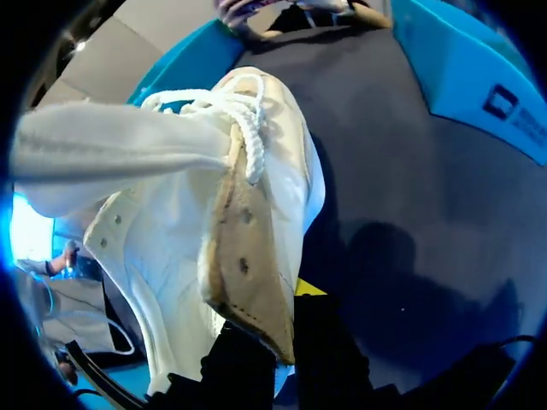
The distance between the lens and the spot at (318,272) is 17.7 cm.
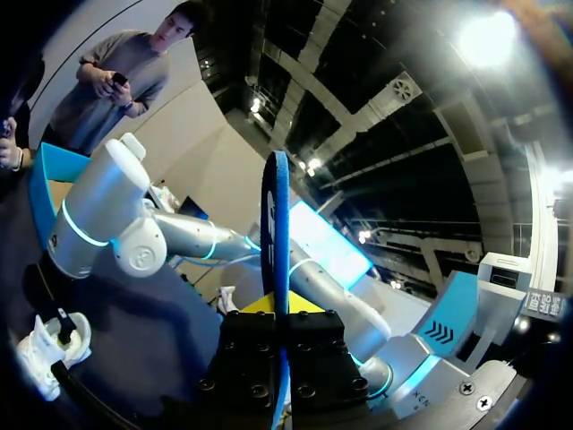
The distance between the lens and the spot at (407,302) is 213.2 cm.
